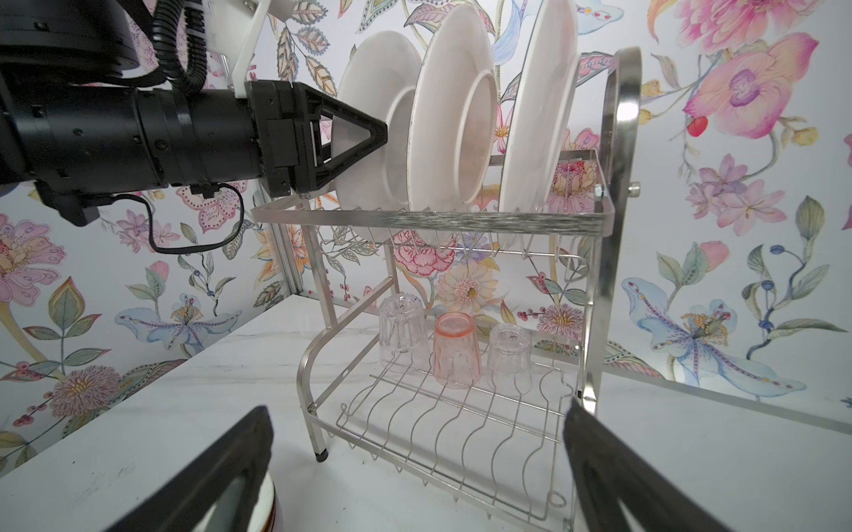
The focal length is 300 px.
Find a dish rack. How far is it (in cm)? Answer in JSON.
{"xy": [477, 440], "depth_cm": 40.6}
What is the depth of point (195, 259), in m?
0.69
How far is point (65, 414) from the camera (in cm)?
53.6
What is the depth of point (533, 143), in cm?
19.2
